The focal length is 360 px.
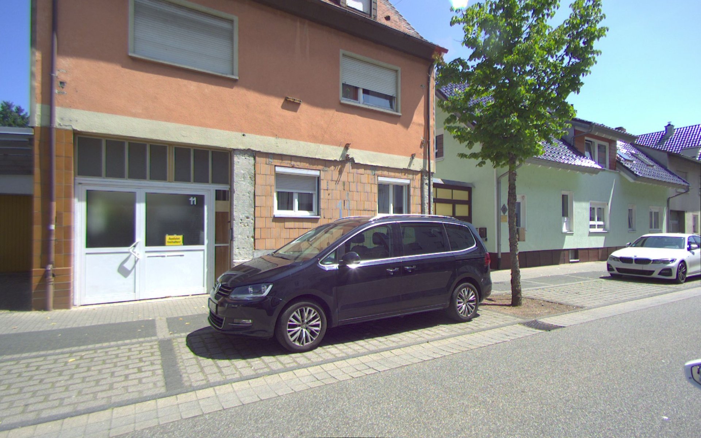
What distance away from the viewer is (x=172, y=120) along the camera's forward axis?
7.65 m

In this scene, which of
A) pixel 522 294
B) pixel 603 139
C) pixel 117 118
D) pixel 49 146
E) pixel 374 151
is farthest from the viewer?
pixel 603 139

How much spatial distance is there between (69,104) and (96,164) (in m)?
1.11

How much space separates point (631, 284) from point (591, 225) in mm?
9270

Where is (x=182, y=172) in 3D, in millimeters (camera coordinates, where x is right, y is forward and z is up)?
(-3811, 8019, 1058)

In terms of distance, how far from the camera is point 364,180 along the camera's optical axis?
10351 millimetres

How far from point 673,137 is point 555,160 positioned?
30020 millimetres

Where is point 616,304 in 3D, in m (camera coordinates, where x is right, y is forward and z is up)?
(5.35, 7.31, -1.62)

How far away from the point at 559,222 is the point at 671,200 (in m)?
13.6

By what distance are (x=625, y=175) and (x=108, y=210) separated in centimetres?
2213

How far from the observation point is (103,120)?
6.99m

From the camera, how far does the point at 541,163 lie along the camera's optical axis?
14483 mm

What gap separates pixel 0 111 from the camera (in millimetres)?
57704

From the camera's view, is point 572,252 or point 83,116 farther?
point 572,252

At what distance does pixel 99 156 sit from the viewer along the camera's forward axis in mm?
7186

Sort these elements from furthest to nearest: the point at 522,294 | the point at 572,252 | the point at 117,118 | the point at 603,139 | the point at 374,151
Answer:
1. the point at 603,139
2. the point at 572,252
3. the point at 374,151
4. the point at 522,294
5. the point at 117,118

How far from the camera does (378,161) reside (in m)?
10.6

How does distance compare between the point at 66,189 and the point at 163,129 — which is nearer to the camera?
the point at 66,189

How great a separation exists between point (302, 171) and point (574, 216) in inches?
539

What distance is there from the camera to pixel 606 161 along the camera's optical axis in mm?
18651

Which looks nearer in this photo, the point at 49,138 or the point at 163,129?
the point at 49,138

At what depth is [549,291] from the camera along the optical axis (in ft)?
28.2

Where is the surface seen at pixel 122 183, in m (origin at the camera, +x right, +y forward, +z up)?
(-4.76, 7.42, 0.76)
